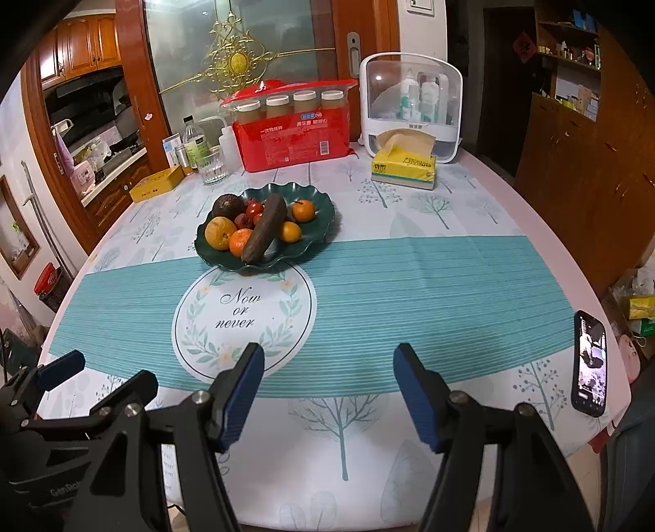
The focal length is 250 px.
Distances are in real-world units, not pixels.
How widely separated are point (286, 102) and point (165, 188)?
0.45 meters

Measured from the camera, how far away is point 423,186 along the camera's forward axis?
46.6 centimetres

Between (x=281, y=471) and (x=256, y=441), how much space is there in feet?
0.12

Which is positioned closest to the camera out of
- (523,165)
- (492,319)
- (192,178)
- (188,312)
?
(492,319)

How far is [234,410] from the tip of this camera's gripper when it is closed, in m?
0.07

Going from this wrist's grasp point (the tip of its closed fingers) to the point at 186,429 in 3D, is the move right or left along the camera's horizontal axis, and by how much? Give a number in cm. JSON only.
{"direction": "left", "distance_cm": 4.2}

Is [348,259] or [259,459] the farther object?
[348,259]

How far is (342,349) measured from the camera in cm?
26.0

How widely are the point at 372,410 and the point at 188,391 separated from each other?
0.20m

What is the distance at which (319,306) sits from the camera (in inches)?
11.81

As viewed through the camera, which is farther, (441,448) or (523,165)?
(523,165)

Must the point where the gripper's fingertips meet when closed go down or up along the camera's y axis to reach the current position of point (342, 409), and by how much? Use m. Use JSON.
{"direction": "down", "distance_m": 0.085}

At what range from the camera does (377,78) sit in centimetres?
44.5

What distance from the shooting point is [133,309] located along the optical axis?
12.49 inches

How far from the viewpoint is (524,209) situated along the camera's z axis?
0.42 meters

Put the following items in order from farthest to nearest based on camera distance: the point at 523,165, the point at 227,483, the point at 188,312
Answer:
the point at 523,165
the point at 188,312
the point at 227,483

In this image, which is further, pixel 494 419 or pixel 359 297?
pixel 359 297

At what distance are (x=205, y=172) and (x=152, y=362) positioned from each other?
0.52m

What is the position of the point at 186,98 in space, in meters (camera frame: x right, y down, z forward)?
(-0.476, -0.614, 0.563)

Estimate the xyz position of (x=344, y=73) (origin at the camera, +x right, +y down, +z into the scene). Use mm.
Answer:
(46, -626, 556)

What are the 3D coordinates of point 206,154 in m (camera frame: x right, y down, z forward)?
(-0.380, -0.394, 0.636)

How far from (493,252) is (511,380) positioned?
21.3 cm

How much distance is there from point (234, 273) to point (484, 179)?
612 mm

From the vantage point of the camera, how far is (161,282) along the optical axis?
0.35 metres

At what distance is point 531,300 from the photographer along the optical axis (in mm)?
269

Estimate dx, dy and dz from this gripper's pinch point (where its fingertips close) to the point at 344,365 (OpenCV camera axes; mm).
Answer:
(16, 50, 118)

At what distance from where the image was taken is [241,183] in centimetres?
56.4
